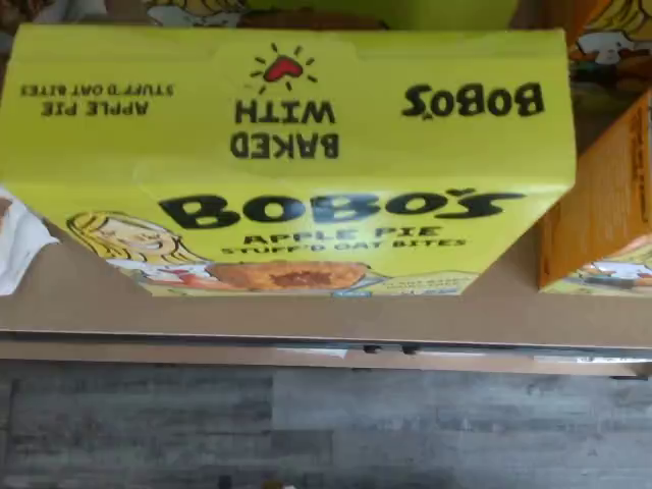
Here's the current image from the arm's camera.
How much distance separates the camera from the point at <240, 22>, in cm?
26.1 cm

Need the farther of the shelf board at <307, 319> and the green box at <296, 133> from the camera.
the shelf board

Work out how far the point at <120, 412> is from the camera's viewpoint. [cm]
98.2 cm

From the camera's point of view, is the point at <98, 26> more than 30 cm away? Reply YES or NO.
NO

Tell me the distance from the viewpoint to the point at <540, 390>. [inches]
38.8 in

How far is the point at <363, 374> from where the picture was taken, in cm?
99.2 cm

